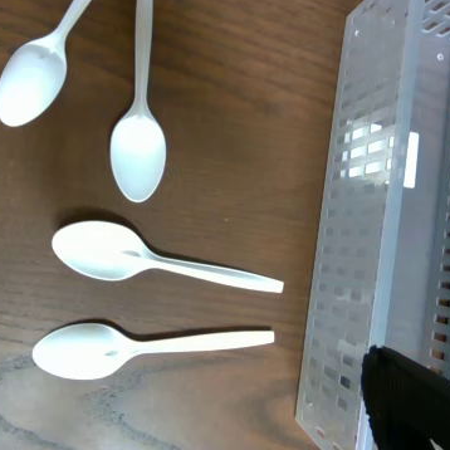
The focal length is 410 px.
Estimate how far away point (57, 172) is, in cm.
27.1
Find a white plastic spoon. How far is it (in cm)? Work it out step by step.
Position in the image: (33, 74)
Endpoints: (21, 47), (65, 69)
Size in pixels = sqrt((65 - 21)^2 + (69 - 47)^2) = 49 px
Physical size ≈ 3.1 cm
Depth = focal length * physical size / size in pixels = 410 * 3.1 / 49 = 25.9 cm
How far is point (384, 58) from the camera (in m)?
0.26
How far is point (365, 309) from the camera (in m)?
0.24
